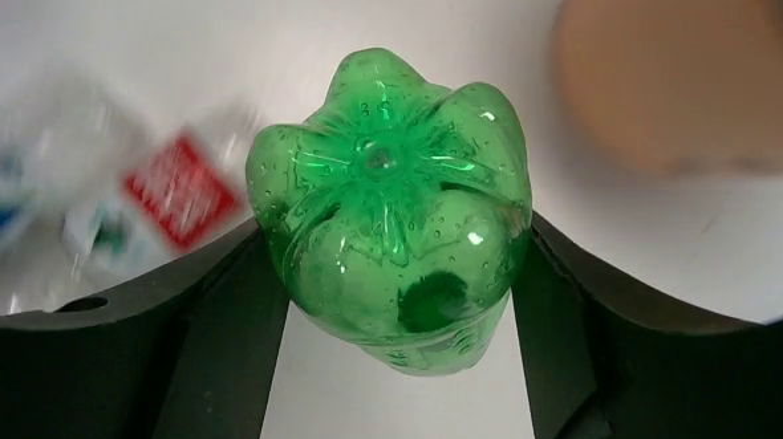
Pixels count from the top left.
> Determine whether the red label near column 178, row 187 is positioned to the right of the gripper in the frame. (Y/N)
N
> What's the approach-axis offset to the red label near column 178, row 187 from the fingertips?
95 mm
